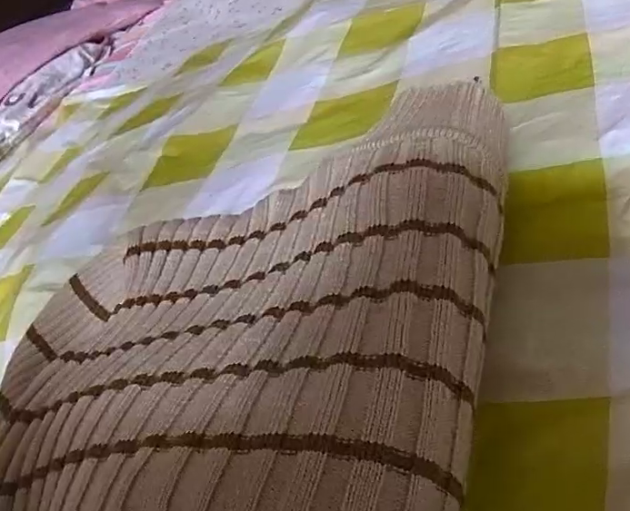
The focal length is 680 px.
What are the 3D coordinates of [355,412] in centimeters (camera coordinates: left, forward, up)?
(-0.9, 14.5, -3.4)

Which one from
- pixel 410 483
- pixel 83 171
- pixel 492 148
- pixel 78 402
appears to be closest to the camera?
pixel 410 483

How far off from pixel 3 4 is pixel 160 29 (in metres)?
0.580

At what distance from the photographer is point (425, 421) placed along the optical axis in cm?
14.3

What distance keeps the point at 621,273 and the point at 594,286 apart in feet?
0.036

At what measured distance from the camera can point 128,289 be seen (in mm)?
237

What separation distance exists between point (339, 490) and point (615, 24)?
0.305 metres

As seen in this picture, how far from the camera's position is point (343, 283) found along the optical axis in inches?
7.02

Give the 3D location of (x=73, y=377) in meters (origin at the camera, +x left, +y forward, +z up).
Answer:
(0.077, 0.205, -0.037)

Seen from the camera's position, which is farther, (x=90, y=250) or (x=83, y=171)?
(x=83, y=171)

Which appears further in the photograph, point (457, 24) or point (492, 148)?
point (457, 24)

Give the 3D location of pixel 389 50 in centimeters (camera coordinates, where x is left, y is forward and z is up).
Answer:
(-4.8, 42.3, 13.4)

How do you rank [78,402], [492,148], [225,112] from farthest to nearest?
1. [225,112]
2. [492,148]
3. [78,402]

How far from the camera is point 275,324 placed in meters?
0.179

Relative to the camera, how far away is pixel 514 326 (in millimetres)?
217

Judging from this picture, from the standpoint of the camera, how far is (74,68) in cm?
93.1

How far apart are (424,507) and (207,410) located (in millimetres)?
58

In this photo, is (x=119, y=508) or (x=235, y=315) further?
(x=235, y=315)

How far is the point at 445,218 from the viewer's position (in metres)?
0.187

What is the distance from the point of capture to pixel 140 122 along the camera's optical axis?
570 millimetres

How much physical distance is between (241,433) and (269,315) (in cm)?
4.4

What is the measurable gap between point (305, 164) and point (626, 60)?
0.174 metres

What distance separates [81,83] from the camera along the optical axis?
2.967 ft
